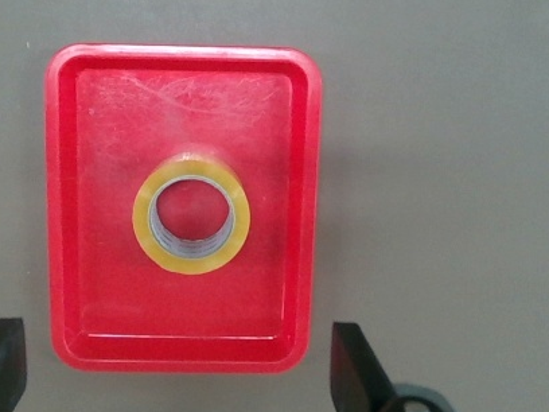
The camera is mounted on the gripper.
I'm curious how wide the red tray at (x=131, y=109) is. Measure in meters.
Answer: 0.262m
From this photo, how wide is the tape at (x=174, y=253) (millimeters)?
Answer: 112mm
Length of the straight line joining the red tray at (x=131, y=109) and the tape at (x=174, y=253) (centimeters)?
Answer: 15.0cm
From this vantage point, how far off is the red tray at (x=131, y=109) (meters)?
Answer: 0.529m
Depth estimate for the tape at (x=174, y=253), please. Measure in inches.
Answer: 19.8in
